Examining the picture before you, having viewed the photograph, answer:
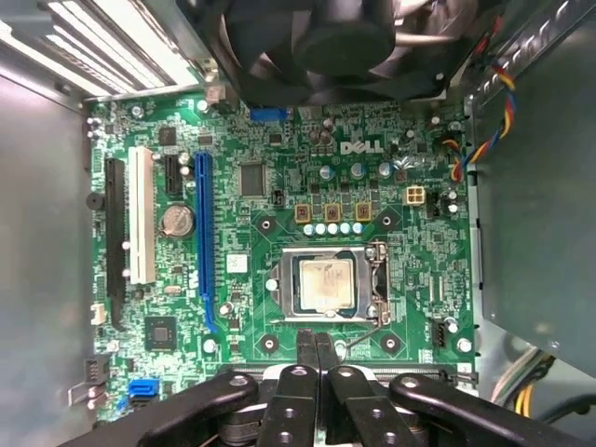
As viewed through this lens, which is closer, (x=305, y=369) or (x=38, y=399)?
(x=305, y=369)

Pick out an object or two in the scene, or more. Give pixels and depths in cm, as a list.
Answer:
- round silver battery (177, 220): 23.7 cm
- cpu (326, 285): 22.6 cm
- big black fan (326, 46): 12.8 cm
- green motherboard (279, 140): 23.6 cm

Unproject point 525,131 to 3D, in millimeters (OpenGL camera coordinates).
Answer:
(108, 47, -172)

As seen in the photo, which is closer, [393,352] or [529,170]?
[529,170]

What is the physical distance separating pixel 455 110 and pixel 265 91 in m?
0.126

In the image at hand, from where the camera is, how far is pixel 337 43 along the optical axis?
12.7cm

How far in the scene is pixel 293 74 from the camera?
169 millimetres

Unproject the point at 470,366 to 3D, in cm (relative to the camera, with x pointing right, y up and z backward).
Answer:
(10.5, -8.2, -22.0)

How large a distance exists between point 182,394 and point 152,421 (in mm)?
13

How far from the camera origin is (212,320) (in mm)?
224

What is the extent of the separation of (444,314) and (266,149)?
0.151 m

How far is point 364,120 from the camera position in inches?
9.14

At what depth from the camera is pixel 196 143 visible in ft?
0.797

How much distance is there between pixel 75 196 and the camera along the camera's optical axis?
24.1cm

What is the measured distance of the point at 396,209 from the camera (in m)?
0.228

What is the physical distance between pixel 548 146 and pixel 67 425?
30.2 centimetres

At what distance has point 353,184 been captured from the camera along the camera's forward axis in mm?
231

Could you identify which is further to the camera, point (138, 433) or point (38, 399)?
point (38, 399)
